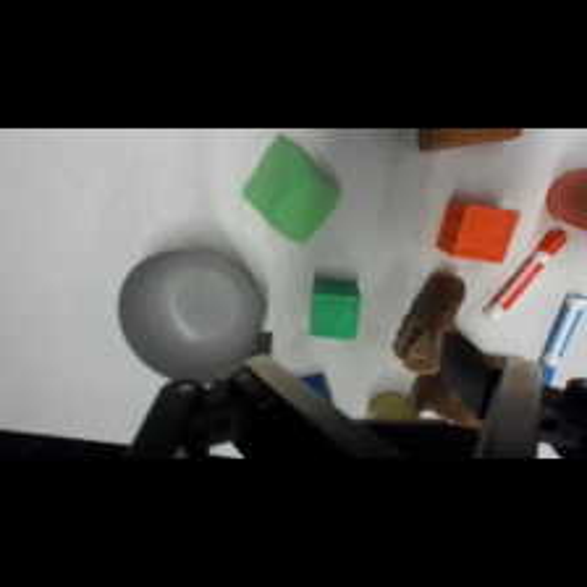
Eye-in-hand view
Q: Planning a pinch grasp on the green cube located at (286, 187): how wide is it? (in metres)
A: 0.098 metres.
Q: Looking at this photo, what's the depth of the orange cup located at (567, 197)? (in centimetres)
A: 32.5 centimetres.
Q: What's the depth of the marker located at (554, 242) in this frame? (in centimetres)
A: 36.4 centimetres.
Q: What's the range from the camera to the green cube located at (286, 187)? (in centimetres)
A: 33.8 centimetres.
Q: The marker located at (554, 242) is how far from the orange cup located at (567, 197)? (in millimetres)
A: 58 millimetres.
